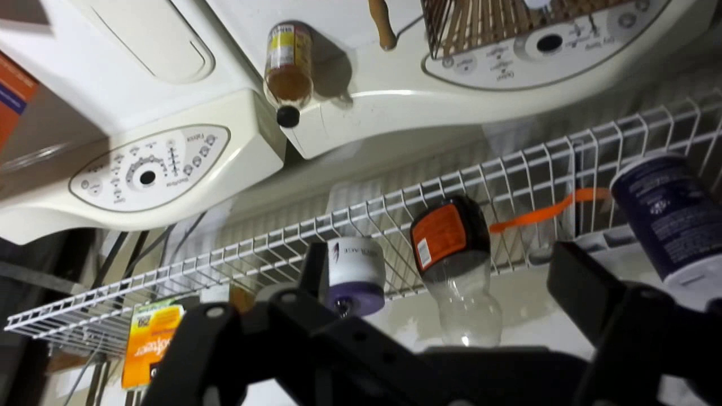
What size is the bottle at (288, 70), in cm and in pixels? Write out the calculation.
Actual size ~ 15.9 cm
Endpoints: (288, 21), (288, 127)
Size in the image = 127 - 21 = 106 px
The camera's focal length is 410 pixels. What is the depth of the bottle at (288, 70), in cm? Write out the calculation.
Depth = focal length * actual size / size in the image = 410 * 15.9 / 106 = 61.5 cm
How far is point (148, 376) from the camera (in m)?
0.605
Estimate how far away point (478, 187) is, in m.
0.549
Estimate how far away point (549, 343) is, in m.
0.668
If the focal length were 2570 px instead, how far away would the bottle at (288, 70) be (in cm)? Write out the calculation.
Depth = focal length * actual size / size in the image = 2570 * 15.9 / 106 = 385.5 cm
